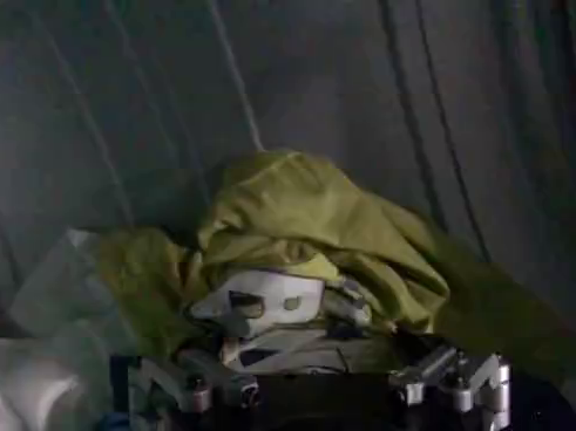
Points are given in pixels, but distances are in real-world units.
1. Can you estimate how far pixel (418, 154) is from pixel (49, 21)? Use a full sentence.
Measured point to point, pixel (49, 21) and pixel (418, 154) are 21.8 centimeters apart.
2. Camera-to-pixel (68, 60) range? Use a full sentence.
The image puts pixel (68, 60) at a depth of 22.0 centimeters.
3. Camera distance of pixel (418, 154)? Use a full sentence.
The range from the camera to pixel (418, 154) is 20.7 centimeters.
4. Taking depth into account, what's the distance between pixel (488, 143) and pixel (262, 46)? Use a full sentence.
The segment joining pixel (488, 143) and pixel (262, 46) has a length of 13.0 centimeters.
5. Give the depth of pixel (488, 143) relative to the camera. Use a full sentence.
From the viewpoint of this photo, pixel (488, 143) is 20.1 centimeters away.
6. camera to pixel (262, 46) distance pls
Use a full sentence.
Looking through the camera, pixel (262, 46) is about 20.9 centimeters away.
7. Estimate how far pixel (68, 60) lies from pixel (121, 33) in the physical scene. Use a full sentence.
Taking depth into account, pixel (121, 33) and pixel (68, 60) are 3.6 centimeters apart.
